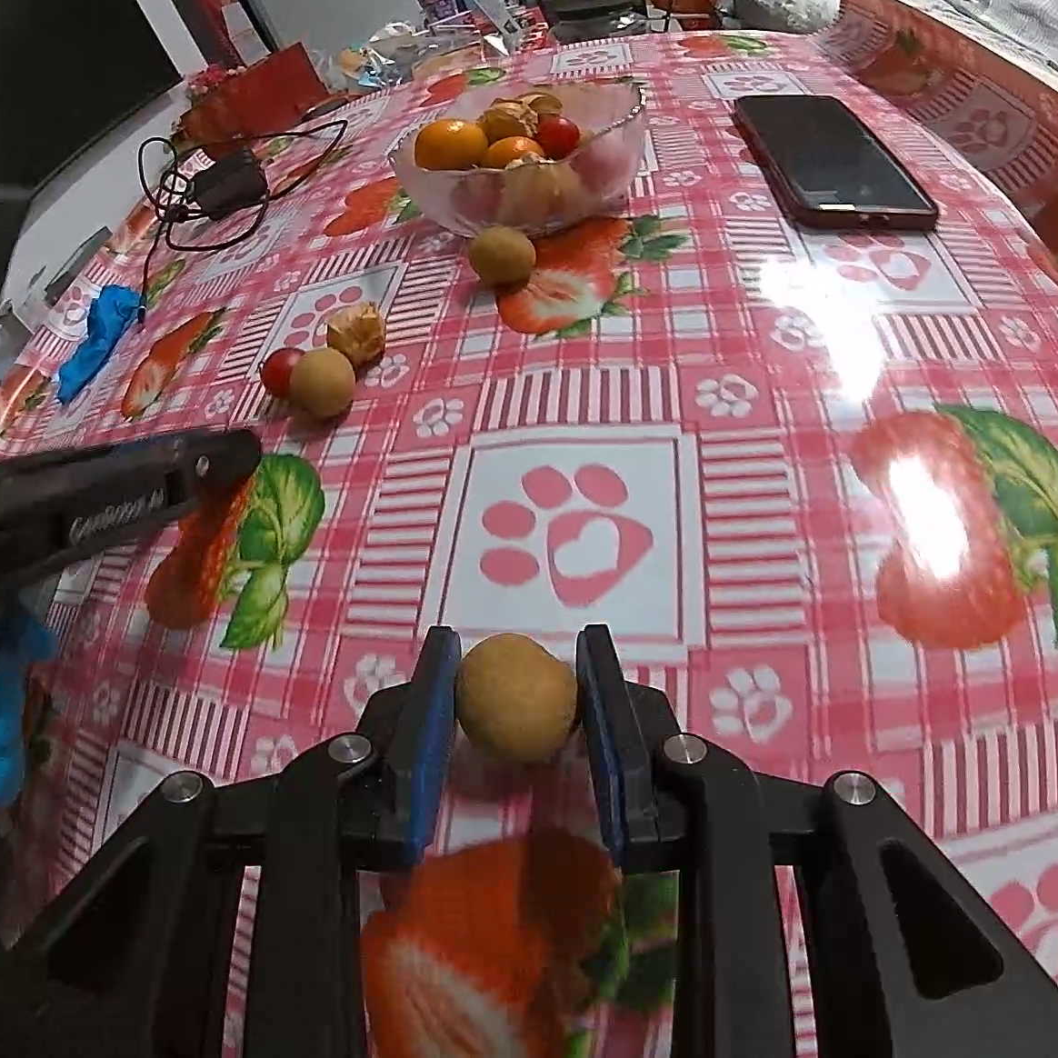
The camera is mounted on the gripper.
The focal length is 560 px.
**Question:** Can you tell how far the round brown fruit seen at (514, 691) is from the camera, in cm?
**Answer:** 10.2 cm.

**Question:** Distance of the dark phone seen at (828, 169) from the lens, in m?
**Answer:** 0.206 m.

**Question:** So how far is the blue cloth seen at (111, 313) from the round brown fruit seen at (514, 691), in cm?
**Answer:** 43.6 cm.

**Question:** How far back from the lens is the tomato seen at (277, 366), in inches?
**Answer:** 8.3 in.

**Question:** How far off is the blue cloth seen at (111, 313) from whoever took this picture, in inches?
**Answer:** 13.3 in.

